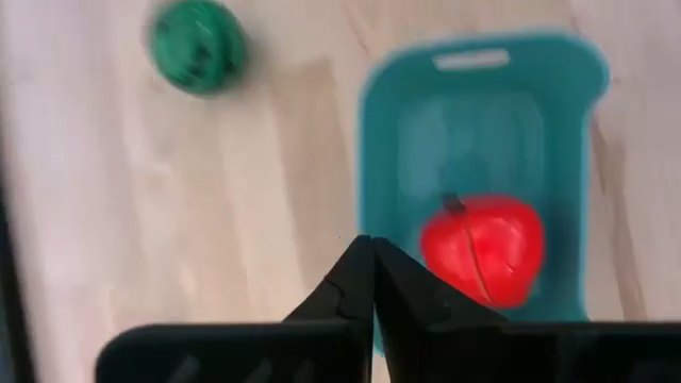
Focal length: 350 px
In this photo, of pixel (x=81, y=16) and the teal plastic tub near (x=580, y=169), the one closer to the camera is the teal plastic tub near (x=580, y=169).
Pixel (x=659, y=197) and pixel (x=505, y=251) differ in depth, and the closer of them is pixel (x=505, y=251).
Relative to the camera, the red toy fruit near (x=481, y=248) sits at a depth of 6 in.
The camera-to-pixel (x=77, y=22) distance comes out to 12 in.
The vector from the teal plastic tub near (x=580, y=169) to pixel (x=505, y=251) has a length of 2 in.
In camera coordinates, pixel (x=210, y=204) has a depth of 10 in.
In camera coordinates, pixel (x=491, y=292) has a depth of 6 in.
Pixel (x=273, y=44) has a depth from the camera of 10 in.
